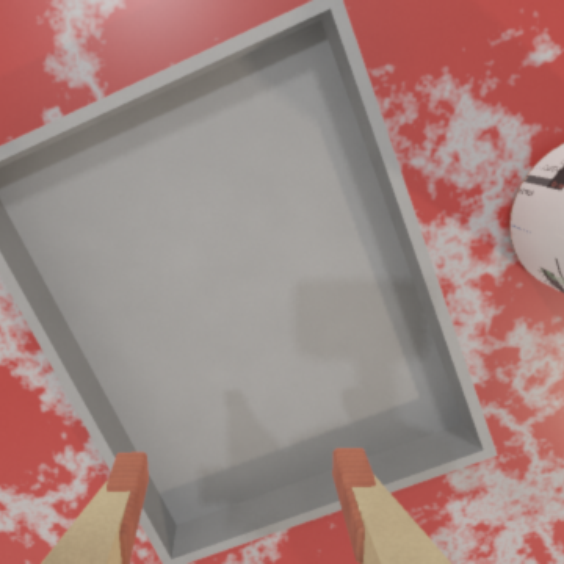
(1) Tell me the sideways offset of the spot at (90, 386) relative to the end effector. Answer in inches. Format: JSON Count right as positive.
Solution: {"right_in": -2.6}
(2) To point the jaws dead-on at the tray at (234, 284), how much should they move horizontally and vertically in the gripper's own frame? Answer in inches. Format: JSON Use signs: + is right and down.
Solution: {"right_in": 0.0, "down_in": -0.2}
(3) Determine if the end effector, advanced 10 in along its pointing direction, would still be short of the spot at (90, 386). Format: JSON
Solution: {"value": false}
